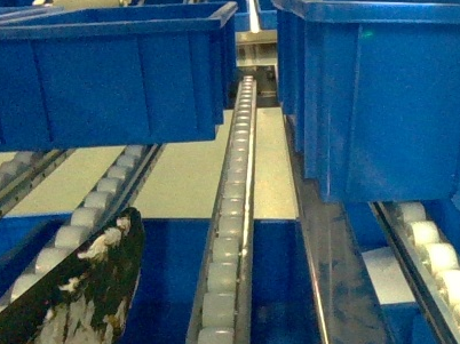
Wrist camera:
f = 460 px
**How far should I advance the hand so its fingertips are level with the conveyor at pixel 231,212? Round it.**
27cm.

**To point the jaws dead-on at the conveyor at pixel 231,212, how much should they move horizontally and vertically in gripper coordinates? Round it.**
Left: 7cm, down: 24cm.

